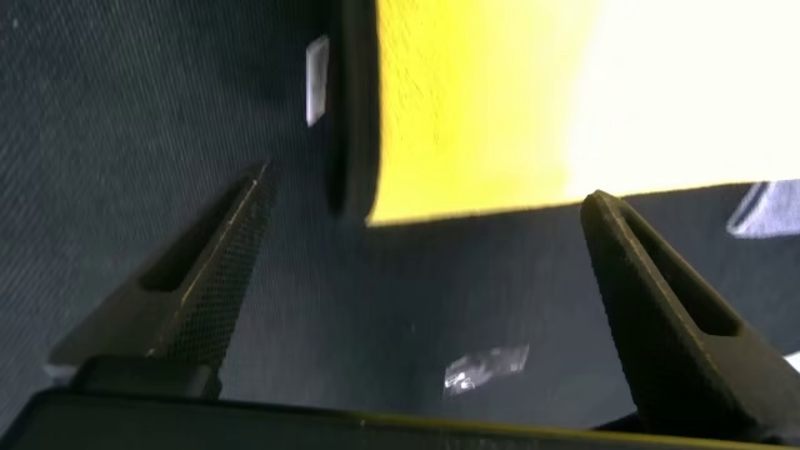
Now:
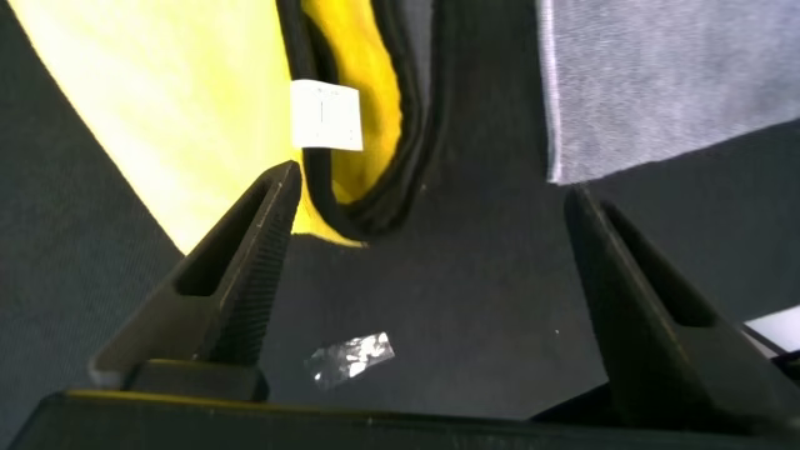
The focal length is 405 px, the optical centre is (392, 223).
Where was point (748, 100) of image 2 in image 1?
out of view
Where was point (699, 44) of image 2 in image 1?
out of view
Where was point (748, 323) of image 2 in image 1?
hidden
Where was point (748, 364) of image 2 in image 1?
on the gripper
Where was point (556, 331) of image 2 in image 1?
hidden
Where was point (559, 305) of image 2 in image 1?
hidden
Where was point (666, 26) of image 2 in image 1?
out of view
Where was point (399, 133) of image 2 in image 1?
moved
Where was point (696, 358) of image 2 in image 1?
on the gripper
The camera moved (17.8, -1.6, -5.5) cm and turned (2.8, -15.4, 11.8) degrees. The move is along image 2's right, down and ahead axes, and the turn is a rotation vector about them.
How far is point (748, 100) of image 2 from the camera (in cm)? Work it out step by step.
In image 1: out of view, so can't triangulate
Depth: about 24.9 cm
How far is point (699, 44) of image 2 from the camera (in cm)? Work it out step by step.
In image 1: out of view, so can't triangulate
Depth: about 22.7 cm
